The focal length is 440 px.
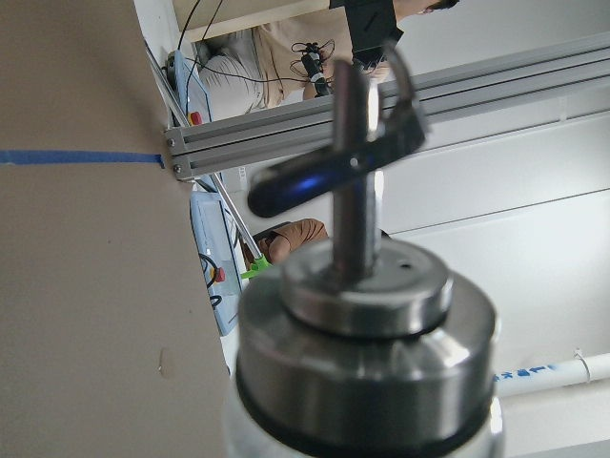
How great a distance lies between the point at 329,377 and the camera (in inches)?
5.19

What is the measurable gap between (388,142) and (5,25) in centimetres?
30.1

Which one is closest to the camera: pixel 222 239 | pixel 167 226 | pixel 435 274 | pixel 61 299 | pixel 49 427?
pixel 435 274

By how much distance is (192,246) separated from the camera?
0.573 meters

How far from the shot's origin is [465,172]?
242.3 centimetres

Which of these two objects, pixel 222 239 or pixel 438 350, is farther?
pixel 222 239

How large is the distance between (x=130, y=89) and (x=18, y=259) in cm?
27.7

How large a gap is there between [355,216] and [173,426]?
367 millimetres

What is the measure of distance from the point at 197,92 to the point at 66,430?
924 millimetres

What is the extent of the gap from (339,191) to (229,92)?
4.447 ft

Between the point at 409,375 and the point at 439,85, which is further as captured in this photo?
the point at 439,85

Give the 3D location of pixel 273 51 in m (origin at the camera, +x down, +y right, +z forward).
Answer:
(-0.621, -0.117, 1.553)

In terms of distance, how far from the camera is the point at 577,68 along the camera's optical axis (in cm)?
51.4

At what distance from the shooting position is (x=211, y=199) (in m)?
0.978

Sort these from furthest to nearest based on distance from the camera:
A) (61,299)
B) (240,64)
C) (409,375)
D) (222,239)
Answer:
1. (240,64)
2. (222,239)
3. (61,299)
4. (409,375)

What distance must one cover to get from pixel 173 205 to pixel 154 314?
0.155m

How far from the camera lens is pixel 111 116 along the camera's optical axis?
1.396 ft

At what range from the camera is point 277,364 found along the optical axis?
141 mm

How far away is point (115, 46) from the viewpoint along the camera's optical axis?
47.2cm

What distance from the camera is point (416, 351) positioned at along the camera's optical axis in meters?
0.136

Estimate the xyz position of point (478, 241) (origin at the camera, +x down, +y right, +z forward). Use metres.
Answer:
(0.081, 0.973, 2.484)

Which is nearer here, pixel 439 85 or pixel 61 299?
pixel 61 299

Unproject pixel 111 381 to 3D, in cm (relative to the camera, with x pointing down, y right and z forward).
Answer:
(11.8, -14.9, 33.8)
